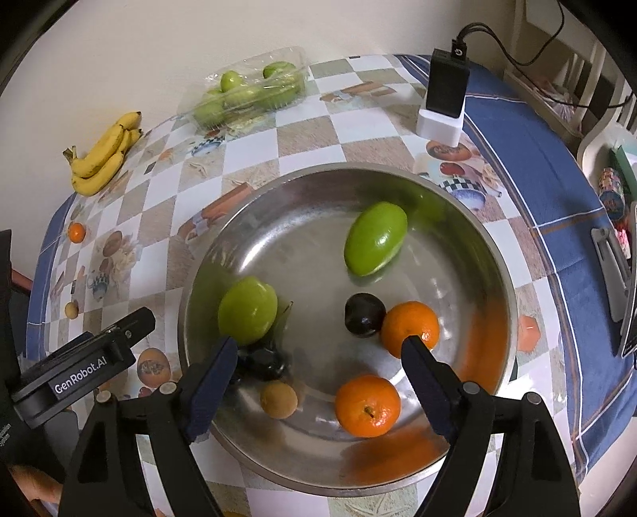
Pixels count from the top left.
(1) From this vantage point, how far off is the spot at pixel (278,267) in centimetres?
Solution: 19.1 cm
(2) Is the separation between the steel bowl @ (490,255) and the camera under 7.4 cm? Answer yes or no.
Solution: no
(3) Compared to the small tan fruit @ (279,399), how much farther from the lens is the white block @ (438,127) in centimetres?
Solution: 5.3 cm
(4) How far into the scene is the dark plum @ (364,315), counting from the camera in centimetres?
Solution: 14.7 cm
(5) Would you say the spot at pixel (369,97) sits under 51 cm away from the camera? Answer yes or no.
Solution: yes
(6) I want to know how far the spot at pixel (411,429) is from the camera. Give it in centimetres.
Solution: 13.2 cm
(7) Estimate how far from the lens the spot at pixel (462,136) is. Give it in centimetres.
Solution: 20.8 cm
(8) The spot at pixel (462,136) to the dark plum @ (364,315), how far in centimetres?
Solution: 23.4 cm
